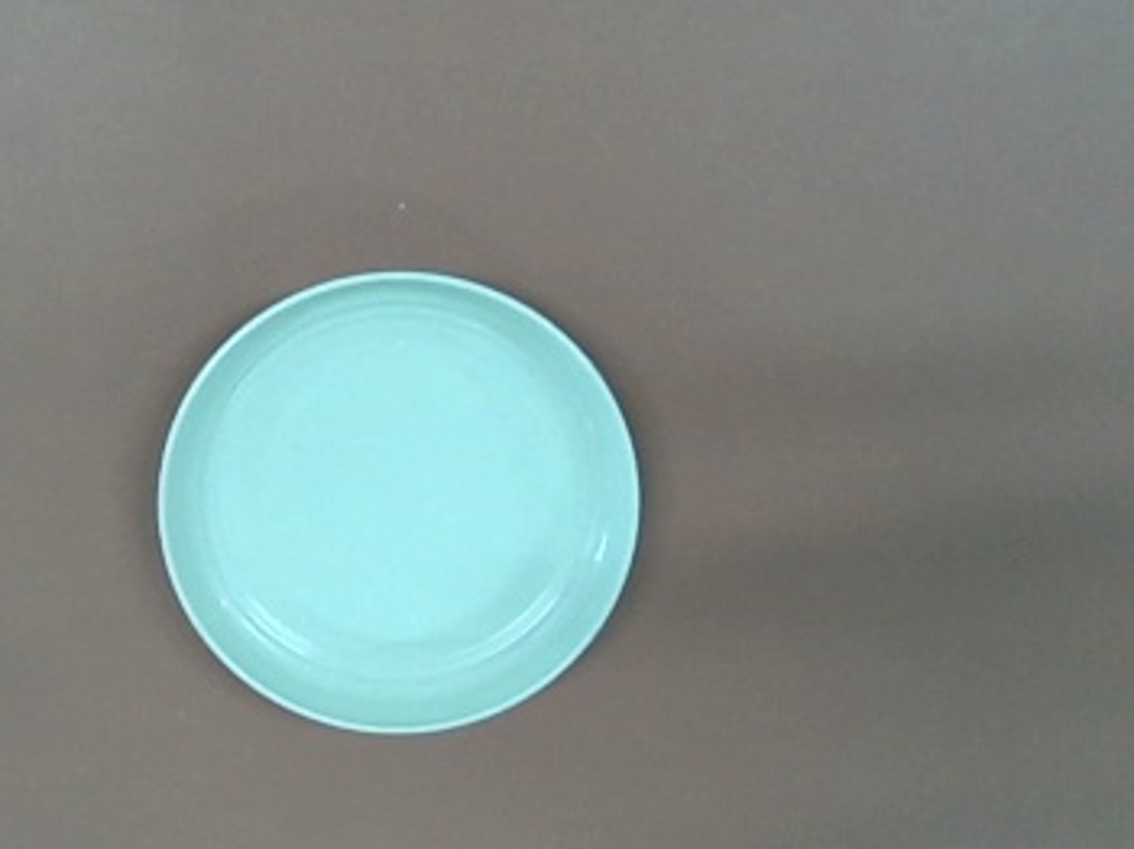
Q1. I'm curious how wide the green plate is. Answer in inches.
A1. Something like 7.9 inches.

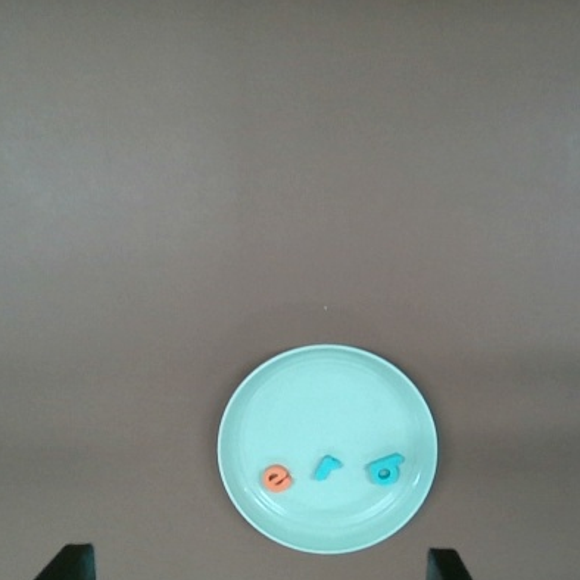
Q2. I'm curious how wide the blue plate at (327,439) is. Answer in inches.
A2. Something like 7.9 inches.

